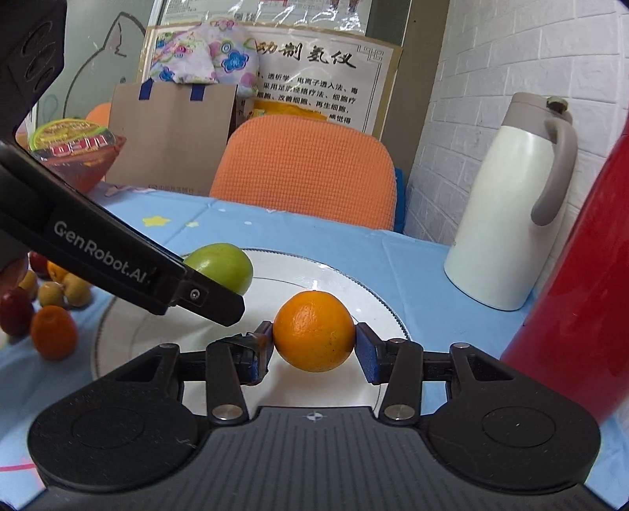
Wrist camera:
How far do you reckon the surface at (495,56) is from the surface at (253,68)? (Unit: inches) No need to be exact. -> approx 27 in
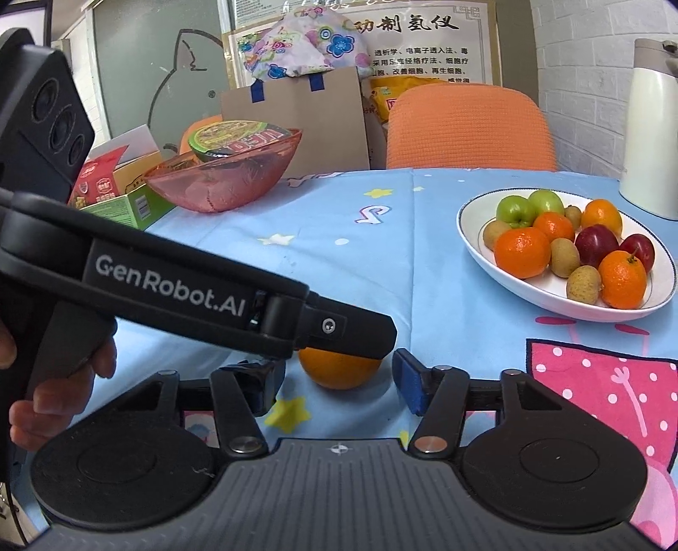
How far do you reckon the surface at (352,251) is from the surface at (168,408)? (Unit: inches) No need to be exact. -> approx 9 in
